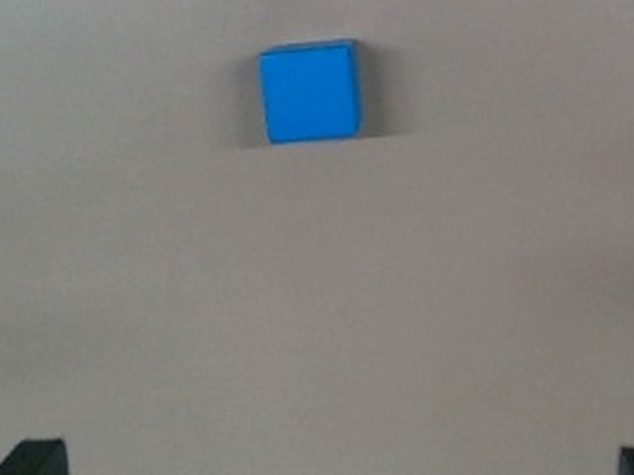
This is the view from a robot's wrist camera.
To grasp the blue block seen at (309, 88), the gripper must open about 5.0 cm.
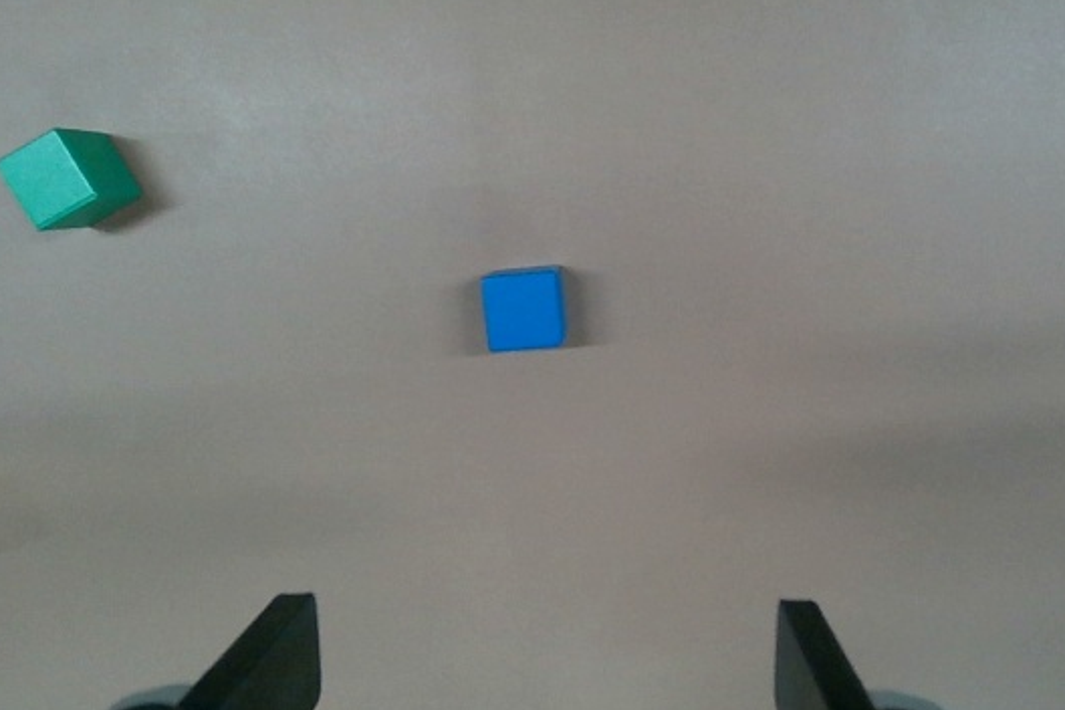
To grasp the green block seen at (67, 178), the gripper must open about 6.7 cm.
